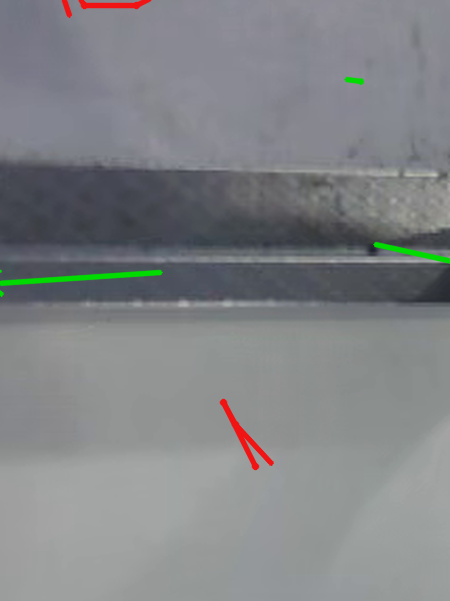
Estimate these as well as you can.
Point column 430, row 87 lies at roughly 13.8 cm from the camera.
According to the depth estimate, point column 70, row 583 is 14.3 cm from the camera.
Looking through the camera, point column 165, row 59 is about 13.2 cm away.
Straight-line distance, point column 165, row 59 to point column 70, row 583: 7.1 cm.
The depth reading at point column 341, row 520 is 15.1 cm.
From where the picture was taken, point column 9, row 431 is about 14.4 cm away.
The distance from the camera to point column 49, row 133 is 13.3 cm.
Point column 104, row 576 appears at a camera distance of 14.4 cm.
